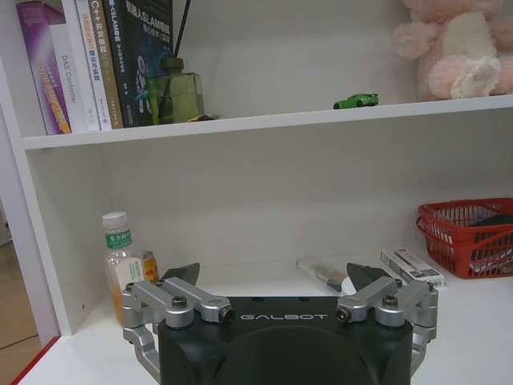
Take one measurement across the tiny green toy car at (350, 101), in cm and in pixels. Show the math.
Real size: about 7.4 cm
Opposite edges: (335, 103), (377, 98)
Size in the image = sqrt((377 - 335)^2 + (103 - 98)^2) = 42 px
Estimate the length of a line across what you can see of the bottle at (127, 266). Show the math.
Real size: about 6.2 cm
Opposite edges: (105, 270), (142, 264)
Size in the image = sqrt((142 - 105)^2 + (270 - 264)^2) = 37 px
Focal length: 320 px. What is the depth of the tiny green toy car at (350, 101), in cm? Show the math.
Depth = focal length * real size / size in the image = 320 * 7.4 / 42 = 56.4 cm
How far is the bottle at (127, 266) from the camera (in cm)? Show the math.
Depth = focal length * real size / size in the image = 320 * 6.2 / 37 = 53.6 cm
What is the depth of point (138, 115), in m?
0.528
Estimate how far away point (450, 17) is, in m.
0.572
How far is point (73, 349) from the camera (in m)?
0.516
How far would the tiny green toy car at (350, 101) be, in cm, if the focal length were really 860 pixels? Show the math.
Depth = focal length * real size / size in the image = 860 * 7.4 / 42 = 151.5 cm
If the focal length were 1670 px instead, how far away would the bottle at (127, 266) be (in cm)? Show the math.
Depth = focal length * real size / size in the image = 1670 * 6.2 / 37 = 279.8 cm
